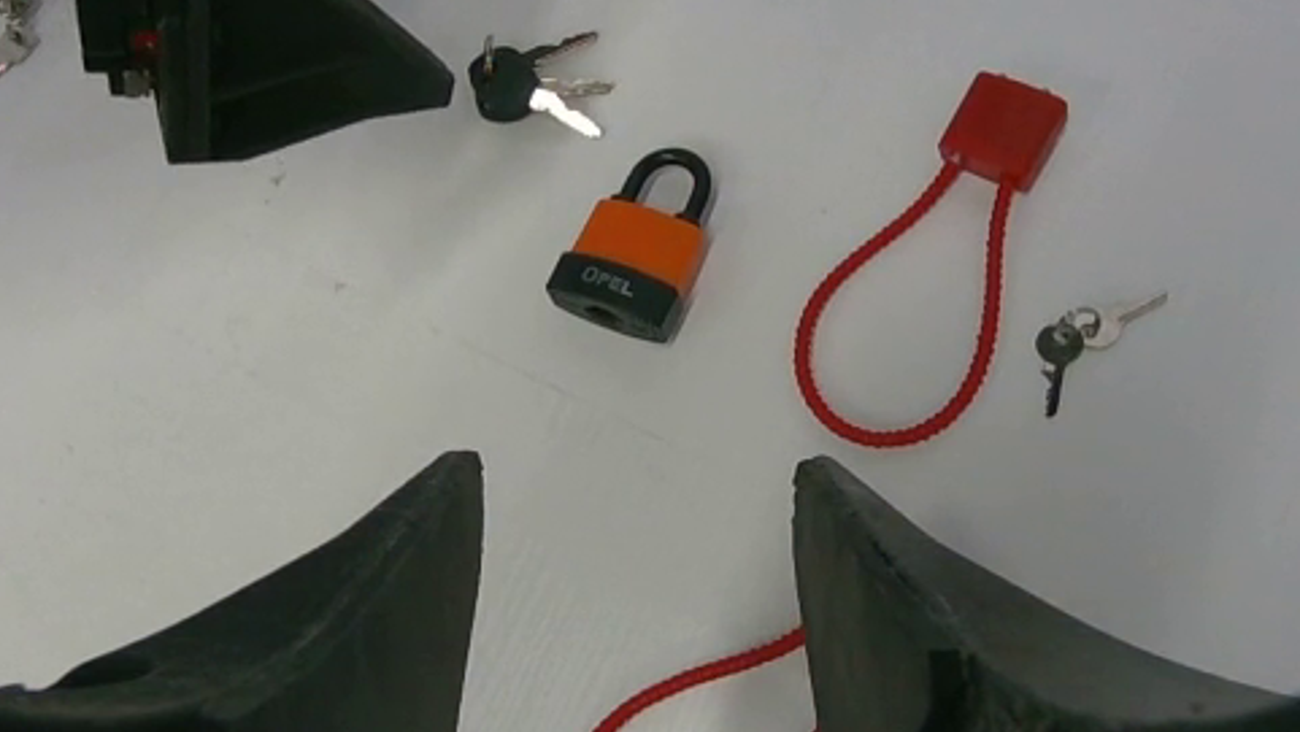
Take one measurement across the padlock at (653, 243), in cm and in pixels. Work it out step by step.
Actual size ≈ 4.2 cm
Endpoints: (594, 214), (701, 267)
Size in the image = √((701 − 594)² + (267 − 214)²) = 119 px
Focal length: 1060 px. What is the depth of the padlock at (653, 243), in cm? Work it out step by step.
Distance from the camera = focal length × actual size ÷ size in the image = 1060 × 4.2 ÷ 119 = 37.4 cm
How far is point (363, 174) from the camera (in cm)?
42.9
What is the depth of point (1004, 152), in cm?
35.7
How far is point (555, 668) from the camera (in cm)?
34.7
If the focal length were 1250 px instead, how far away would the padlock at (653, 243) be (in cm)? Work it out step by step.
Distance from the camera = focal length × actual size ÷ size in the image = 1250 × 4.2 ÷ 119 = 44.1 cm
